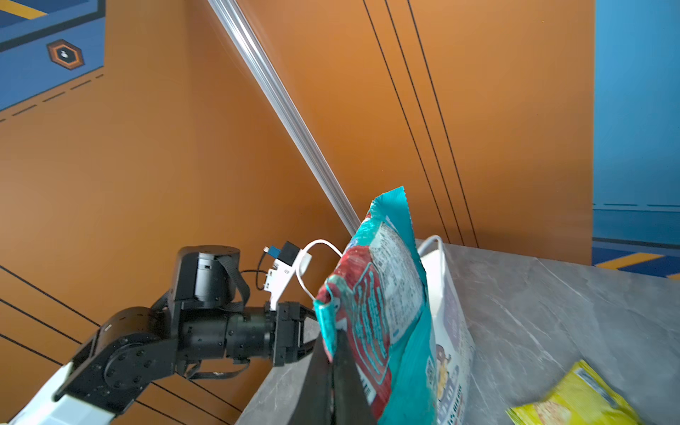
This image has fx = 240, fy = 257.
Give the depth of the point at (108, 34) relative to the camera. -> 0.468 meters
Give the depth of the point at (157, 182) relative to the camera. -> 0.530 meters
Give the depth of the point at (452, 394) relative to the camera. -> 0.331 meters
Give the depth of the point at (520, 105) relative to the camera. -> 0.381 meters
Give the depth of the point at (494, 288) relative to the camera. -> 0.539 meters
Give the depth of the point at (595, 394) relative to the camera. -> 0.338 meters
how far between the point at (595, 394) and the point at (157, 182) -> 0.840 meters
